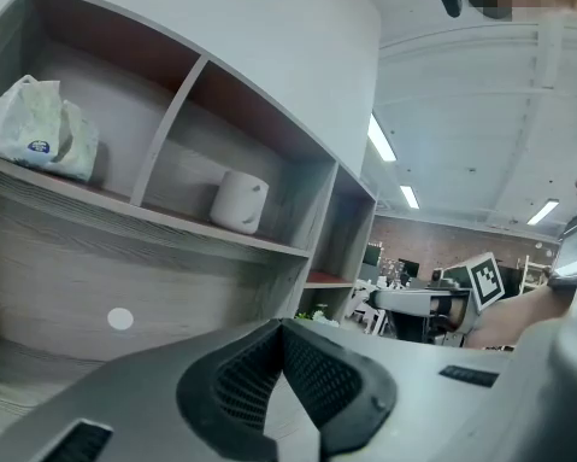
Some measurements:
camera depth of pixel (293,251) ... 0.334m
pixel (405,228) depth from viewpoint ... 4.420m
distance pixel (364,327) to pixel (241,129) ... 3.364m
pixel (399,156) distance from viewpoint ... 2.678m
Distance (pixel (159,196), pixel (293,251)) ... 0.261m
pixel (159,196) vs pixel (275,275) nearer camera ... pixel (159,196)
pixel (364,327) observed depth ... 2.777m
